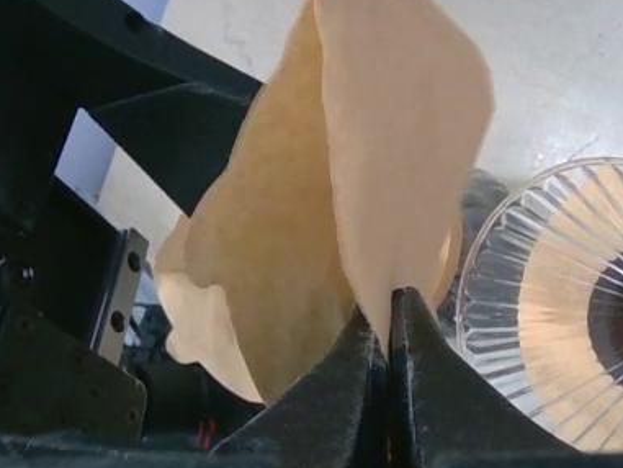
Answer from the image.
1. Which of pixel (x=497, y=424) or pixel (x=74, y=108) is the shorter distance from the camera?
Pixel (x=497, y=424).
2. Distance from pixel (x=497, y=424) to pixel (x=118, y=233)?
15.9 centimetres.
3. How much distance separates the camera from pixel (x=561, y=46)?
42.9 centimetres.
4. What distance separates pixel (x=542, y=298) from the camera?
27.5 centimetres.
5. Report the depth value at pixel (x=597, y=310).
25.8 centimetres.
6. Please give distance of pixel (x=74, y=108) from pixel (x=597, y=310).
19.2 centimetres.
